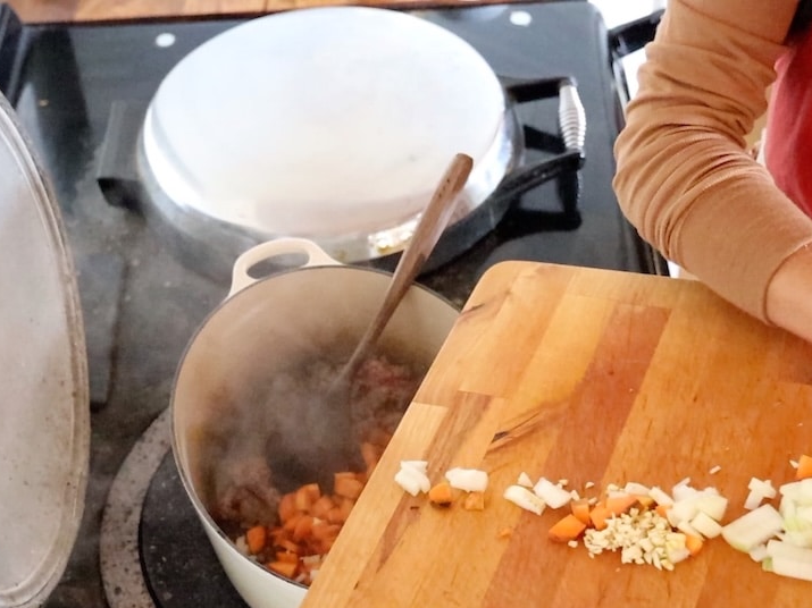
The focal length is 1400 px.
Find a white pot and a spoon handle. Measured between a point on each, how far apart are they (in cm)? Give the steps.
White pot: at (270, 353), depth ≈ 106.3 cm
Spoon handle: at (413, 252), depth ≈ 100.3 cm
Gap in the image plane ≈ 12.9 cm
Depth gap = 106.3 - 100.3 = 6.0 cm
Straight-line distance = √(gap in the image plane² + depth gap²) = √(12.9² + 6.0²) = 14.2 cm
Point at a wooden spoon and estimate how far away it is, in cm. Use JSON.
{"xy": [337, 391], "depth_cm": 106.4}
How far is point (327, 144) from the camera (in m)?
1.137
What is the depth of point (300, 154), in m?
1.131
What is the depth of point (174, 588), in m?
1.012
